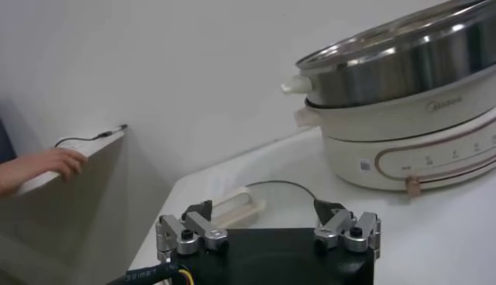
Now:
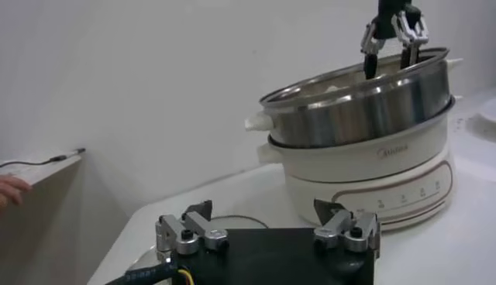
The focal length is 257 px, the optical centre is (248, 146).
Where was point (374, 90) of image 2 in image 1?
[422, 39]
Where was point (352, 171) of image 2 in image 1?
[397, 128]
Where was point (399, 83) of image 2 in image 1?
[452, 29]
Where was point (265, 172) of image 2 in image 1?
[300, 140]
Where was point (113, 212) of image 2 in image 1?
[156, 183]
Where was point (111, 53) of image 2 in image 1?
[144, 29]
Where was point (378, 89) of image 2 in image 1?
[426, 38]
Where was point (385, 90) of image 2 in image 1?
[435, 39]
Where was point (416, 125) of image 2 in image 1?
[472, 75]
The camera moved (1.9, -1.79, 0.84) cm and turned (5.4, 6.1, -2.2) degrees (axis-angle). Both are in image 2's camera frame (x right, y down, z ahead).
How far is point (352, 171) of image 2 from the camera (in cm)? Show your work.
Same point in image 1: (397, 128)
Lens distortion: small
Without the rotation = (397, 128) rotated by (-5.4, -6.1, 2.2) degrees = (362, 157)
Disparity in y = 157 - 171 = -14 px
Pixels from centre = 157 - 146 = 11 px
Depth = (focal length * move down - pixels from centre * move ahead) / disparity = (257 * (-1.79) - 11 * 0.84) / (-14) = (-460.03 - 9.24) / (-14) = -469.27 / (-14) = 33.5 cm
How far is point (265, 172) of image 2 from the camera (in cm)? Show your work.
Same point in image 1: (300, 140)
Lens distortion: small
Without the rotation = (300, 140) rotated by (-5.4, -6.1, 2.2) degrees = (272, 166)
Disparity in x = 272 - 265 = 7 px, too small to triangulate
Depth by eye: about 73.3 cm
